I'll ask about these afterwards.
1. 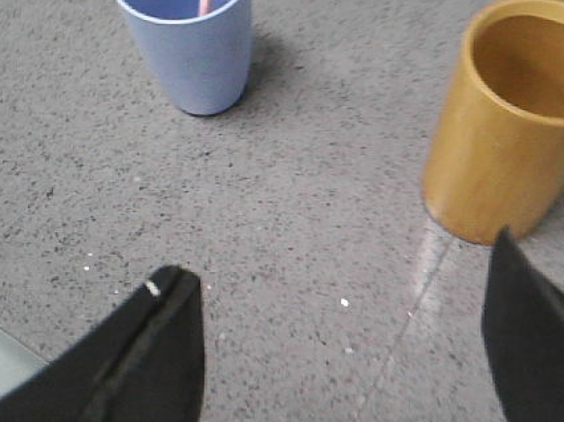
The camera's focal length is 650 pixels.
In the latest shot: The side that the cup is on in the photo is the right.
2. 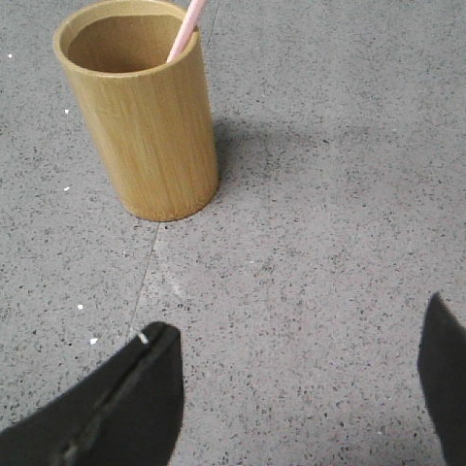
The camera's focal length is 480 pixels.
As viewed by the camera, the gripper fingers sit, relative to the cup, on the right.
